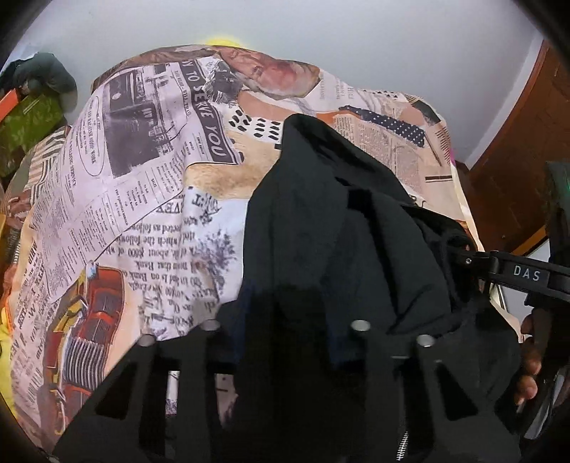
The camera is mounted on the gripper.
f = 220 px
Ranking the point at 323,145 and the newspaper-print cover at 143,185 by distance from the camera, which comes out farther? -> The point at 323,145.
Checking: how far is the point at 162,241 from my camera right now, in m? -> 0.163 m.
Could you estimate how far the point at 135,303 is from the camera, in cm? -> 15.6 cm.
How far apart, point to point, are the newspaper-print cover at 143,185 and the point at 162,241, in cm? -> 5.9 cm.
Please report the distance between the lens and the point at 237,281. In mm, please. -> 142 mm.
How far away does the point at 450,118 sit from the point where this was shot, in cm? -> 110.9 cm.
